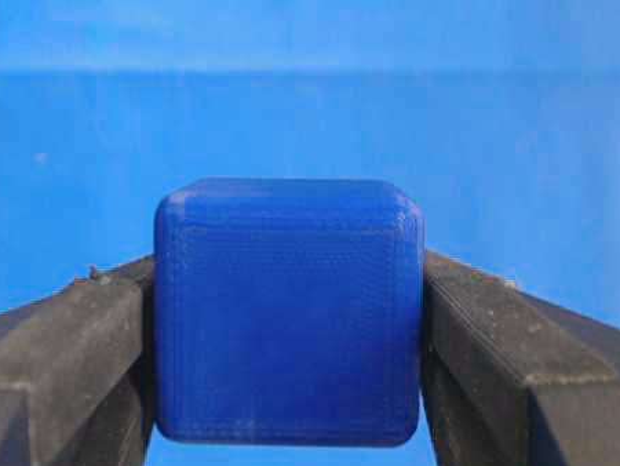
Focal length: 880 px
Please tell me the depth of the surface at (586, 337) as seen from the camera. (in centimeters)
I'd say 11.0 cm.

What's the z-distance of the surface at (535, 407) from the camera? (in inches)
Estimated at 3.8 in.

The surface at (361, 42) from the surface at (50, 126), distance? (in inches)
~5.5 in

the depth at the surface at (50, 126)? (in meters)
It's roughly 0.375 m from the lens.

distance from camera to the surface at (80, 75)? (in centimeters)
It's roughly 37.5 cm from the lens.

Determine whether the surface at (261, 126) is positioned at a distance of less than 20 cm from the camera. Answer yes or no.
No.

